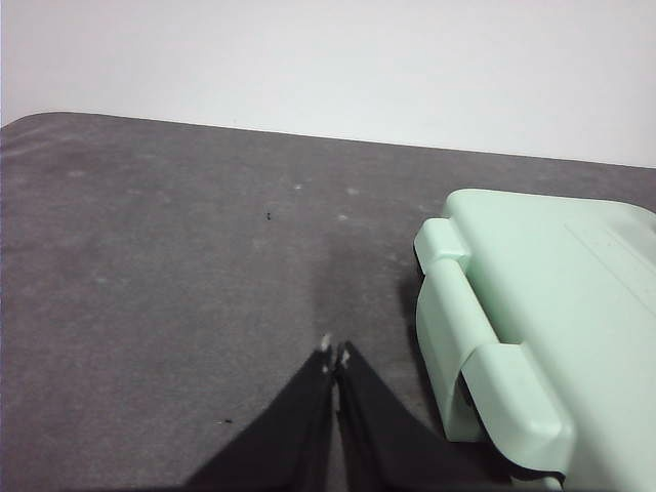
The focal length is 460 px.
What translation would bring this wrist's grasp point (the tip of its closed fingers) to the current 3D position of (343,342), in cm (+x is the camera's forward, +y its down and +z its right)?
(19.5, 3.6, 0.5)

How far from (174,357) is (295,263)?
0.14 metres

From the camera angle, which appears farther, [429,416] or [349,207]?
[349,207]

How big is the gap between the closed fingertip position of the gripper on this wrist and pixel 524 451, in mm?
98

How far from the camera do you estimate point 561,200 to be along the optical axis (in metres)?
0.35

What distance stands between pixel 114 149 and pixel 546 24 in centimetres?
59.6

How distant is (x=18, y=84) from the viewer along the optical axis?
644mm

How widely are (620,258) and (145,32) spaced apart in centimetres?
61.6

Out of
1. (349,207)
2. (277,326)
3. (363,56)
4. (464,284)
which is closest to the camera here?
(464,284)

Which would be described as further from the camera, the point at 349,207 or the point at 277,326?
the point at 349,207

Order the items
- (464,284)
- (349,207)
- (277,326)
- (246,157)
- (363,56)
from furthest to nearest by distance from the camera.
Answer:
(363,56) → (246,157) → (349,207) → (277,326) → (464,284)

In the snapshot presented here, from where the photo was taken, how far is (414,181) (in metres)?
0.59

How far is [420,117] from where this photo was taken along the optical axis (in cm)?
70.3

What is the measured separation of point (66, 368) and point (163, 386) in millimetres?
60

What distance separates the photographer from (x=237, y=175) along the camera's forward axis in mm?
543

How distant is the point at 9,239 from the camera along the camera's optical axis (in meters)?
0.38

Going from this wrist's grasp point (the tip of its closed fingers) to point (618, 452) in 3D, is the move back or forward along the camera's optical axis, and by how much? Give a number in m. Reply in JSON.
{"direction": "forward", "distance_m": 0.035}

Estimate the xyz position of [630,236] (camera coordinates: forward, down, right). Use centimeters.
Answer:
(30.7, -0.7, 19.3)

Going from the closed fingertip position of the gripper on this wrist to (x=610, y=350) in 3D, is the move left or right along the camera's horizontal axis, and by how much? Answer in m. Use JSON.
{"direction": "right", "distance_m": 0.118}

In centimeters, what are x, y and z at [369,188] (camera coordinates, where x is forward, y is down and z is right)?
(55.7, -7.0, 4.1)

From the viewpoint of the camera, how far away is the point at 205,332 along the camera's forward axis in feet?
1.03

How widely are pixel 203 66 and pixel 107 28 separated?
12.7 cm

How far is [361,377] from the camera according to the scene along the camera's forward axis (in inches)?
3.83

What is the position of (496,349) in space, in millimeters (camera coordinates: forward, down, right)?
(209, 46, 72)

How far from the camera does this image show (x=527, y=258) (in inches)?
10.47

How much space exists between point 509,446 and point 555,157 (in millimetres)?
670

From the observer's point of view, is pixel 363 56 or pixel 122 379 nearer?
pixel 122 379
